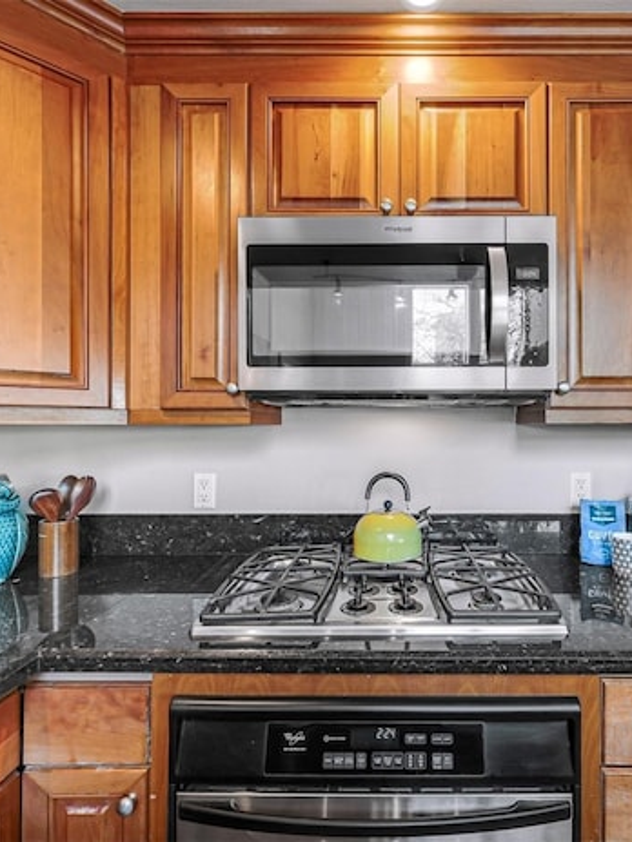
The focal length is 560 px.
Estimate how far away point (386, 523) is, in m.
1.483
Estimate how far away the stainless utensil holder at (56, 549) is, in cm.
154.0
